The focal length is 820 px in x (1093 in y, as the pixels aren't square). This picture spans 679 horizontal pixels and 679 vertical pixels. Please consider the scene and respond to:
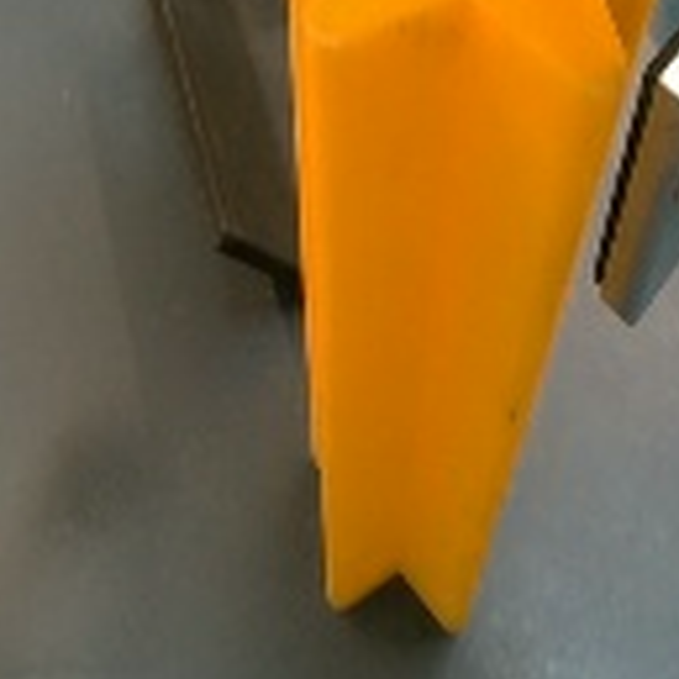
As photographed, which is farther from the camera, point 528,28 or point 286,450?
point 286,450

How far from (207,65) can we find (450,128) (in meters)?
0.160

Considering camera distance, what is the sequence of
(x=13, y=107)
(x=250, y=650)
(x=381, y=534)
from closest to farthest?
(x=381, y=534)
(x=250, y=650)
(x=13, y=107)

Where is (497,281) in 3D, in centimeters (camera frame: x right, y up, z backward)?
(2.3, 0.6, -12.0)

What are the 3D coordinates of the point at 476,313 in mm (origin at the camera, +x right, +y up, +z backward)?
(21, 3, -128)

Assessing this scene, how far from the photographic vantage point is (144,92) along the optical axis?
28.3 centimetres

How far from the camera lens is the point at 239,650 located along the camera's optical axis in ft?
0.698

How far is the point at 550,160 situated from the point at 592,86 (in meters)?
0.011

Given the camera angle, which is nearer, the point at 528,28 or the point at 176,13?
the point at 528,28

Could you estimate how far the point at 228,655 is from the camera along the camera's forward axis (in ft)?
0.697

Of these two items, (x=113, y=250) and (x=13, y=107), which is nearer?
(x=113, y=250)

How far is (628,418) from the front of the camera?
0.235 meters

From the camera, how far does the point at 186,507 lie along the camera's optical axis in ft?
0.745

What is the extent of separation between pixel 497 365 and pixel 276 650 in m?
0.105

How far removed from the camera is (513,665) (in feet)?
0.688

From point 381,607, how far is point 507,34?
14.5 centimetres

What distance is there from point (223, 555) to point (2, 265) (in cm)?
9.9

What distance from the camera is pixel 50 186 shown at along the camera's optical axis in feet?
0.877

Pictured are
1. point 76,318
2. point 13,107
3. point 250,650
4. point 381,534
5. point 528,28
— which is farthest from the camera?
point 13,107

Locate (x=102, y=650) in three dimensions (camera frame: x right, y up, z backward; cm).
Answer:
(-5.8, -5.7, -21.3)

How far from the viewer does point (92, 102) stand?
281 mm

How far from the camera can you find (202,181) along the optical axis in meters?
0.222

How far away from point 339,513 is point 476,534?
0.095 ft
